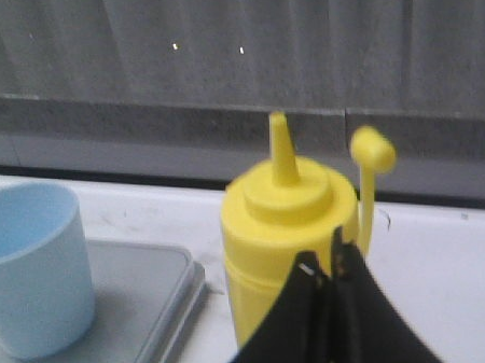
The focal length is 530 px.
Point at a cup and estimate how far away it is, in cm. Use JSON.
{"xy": [36, 294], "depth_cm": 29.4}
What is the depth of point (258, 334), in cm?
8.0
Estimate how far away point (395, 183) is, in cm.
50.4
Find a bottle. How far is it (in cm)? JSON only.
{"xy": [285, 208], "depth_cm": 21.4}
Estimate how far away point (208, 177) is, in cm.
53.8
